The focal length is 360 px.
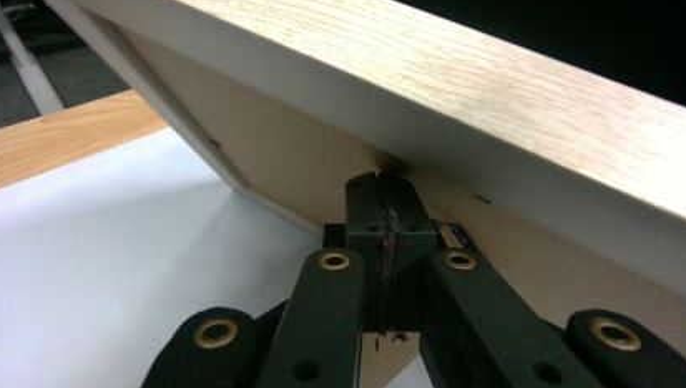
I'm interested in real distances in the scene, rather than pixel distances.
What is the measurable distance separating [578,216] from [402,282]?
1.47 inches

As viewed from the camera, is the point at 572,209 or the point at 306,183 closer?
the point at 572,209

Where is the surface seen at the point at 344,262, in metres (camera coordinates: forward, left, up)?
(0.073, 0.000, -0.014)

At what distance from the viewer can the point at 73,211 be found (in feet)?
0.804

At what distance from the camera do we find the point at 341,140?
0.377 ft

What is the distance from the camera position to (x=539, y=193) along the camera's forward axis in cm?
6.6

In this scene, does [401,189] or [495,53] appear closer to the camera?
[495,53]

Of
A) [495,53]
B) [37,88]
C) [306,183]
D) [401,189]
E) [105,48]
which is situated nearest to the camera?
[495,53]

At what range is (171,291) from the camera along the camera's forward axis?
21.9 centimetres

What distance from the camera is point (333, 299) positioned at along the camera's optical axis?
0.062 m

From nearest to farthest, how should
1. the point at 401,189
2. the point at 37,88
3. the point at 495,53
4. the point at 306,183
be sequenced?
the point at 495,53 < the point at 401,189 < the point at 306,183 < the point at 37,88

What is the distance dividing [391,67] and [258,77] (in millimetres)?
36

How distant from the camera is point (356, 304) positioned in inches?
2.40

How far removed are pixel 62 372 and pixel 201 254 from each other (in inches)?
3.55

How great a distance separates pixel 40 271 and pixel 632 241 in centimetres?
28.2

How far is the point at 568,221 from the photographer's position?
6.8cm

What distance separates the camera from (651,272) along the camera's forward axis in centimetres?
6.8

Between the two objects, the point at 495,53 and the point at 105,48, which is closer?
the point at 495,53

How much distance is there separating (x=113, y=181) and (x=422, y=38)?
0.272 meters

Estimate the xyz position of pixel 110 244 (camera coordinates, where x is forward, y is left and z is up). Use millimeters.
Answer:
(233, 151, -33)

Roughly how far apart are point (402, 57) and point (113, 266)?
0.760 feet

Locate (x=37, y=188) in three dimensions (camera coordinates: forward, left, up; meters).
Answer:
(0.253, 0.217, 0.004)

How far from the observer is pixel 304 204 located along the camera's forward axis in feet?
0.749
